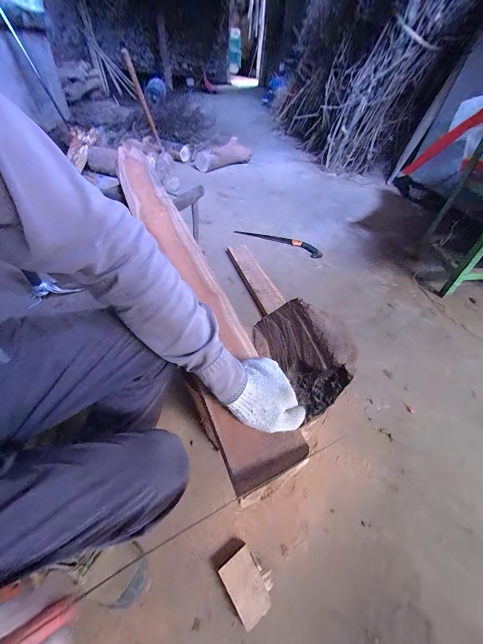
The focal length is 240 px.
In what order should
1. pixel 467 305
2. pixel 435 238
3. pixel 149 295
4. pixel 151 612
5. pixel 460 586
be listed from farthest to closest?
1. pixel 435 238
2. pixel 467 305
3. pixel 460 586
4. pixel 151 612
5. pixel 149 295

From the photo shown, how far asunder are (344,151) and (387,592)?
8.979 feet

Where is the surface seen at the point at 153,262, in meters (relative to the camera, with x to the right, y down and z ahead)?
(-0.102, -0.070, 0.286)

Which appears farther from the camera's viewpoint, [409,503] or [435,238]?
[435,238]

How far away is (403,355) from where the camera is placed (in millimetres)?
1020

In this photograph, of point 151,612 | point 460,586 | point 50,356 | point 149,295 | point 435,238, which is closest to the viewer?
point 149,295

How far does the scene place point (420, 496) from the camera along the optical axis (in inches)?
27.99

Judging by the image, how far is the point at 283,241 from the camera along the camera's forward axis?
1.42m

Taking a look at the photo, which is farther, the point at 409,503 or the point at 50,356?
the point at 409,503

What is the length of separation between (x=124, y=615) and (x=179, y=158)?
255.5cm

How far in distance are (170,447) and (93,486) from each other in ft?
0.30

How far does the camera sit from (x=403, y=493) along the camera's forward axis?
71.2cm

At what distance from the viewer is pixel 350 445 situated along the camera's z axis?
2.535ft

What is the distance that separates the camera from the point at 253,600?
1.696ft

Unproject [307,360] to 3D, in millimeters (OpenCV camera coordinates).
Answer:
(142, 84, 527)

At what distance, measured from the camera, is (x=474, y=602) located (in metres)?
0.58

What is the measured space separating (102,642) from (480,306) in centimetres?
175.9

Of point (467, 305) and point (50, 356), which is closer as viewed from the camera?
point (50, 356)

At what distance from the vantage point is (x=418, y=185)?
189.5 cm

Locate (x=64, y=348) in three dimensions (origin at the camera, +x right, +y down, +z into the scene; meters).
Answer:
(-0.252, 0.038, 0.348)

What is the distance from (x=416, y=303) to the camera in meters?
1.23

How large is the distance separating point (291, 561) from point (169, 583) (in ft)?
0.94

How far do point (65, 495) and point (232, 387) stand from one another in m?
0.22
